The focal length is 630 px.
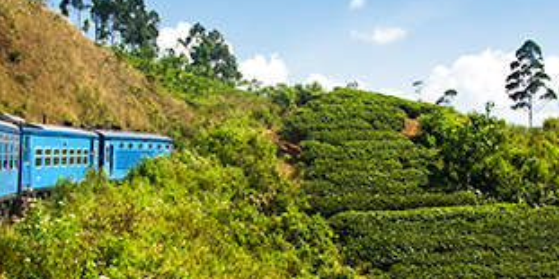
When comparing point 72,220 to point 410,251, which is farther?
point 410,251

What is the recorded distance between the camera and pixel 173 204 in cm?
1622

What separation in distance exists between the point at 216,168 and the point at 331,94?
527 inches

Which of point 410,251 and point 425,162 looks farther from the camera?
point 425,162

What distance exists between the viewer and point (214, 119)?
33069mm

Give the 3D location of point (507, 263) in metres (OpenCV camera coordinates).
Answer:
(6.49, 3.53, 17.12)

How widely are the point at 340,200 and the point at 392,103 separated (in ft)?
38.7

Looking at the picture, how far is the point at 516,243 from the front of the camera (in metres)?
18.0

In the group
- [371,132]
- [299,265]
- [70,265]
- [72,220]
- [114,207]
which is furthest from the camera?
[371,132]

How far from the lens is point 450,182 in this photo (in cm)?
2188

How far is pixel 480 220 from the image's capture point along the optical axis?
19.0 meters

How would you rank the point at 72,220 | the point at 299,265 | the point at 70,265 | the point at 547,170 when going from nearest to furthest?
the point at 70,265
the point at 72,220
the point at 299,265
the point at 547,170

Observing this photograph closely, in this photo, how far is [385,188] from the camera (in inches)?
848

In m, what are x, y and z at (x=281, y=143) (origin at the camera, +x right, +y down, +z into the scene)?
(0.19, 0.16, 27.06)

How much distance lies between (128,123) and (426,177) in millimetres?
16579

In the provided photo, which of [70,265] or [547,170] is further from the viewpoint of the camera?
[547,170]

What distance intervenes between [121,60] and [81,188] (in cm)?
2904

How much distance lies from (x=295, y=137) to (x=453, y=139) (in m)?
7.31

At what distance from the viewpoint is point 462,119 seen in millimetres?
26989

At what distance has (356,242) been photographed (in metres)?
18.5

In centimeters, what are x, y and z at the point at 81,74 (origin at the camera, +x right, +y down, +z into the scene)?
(-996, -331, 3582)

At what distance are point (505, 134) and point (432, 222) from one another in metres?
7.63

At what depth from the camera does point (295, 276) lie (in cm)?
1617
